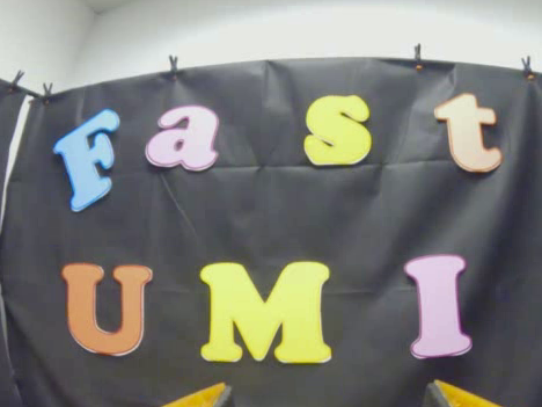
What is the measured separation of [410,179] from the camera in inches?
40.70

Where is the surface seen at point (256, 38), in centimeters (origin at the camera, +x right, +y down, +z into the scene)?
(-11.4, -104.8, 192.0)

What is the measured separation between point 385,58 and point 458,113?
362 mm

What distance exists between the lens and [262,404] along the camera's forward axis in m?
0.89

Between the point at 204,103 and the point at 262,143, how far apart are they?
0.28 meters

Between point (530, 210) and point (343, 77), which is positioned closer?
point (530, 210)

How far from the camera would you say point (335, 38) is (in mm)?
1799

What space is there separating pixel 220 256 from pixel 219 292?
0.12m

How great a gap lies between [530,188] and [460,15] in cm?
149.1

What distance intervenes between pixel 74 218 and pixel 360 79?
110.7 centimetres

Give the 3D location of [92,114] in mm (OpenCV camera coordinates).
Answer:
(-710, -411, 1317)

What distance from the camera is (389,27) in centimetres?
177.5

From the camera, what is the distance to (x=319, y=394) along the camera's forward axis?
0.87 meters

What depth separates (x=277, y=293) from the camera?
1001 mm

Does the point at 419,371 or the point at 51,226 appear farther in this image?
the point at 51,226

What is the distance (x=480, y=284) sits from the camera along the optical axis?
873mm

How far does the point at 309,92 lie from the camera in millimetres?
1230

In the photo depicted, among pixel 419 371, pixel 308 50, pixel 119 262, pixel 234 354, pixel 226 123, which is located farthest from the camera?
pixel 308 50

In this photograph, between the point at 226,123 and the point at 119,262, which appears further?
the point at 226,123

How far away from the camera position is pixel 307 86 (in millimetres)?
1241

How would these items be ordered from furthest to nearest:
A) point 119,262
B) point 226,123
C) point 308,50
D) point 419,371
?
1. point 308,50
2. point 226,123
3. point 119,262
4. point 419,371

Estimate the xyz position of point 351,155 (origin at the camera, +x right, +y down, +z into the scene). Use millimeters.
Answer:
(239, -166, 1110)

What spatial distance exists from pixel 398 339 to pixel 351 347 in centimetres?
12.9
